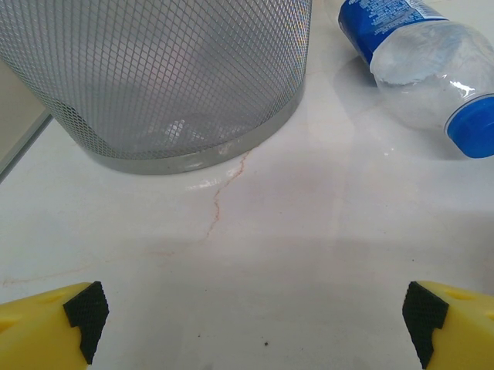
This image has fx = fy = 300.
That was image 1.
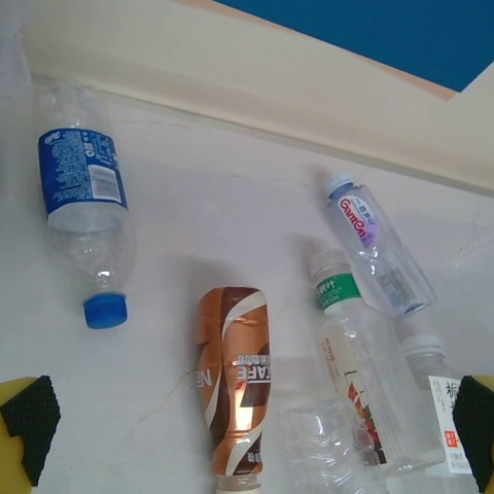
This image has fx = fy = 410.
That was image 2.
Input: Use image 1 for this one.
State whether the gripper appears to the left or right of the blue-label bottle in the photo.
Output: left
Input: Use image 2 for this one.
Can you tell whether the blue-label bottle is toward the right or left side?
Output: left
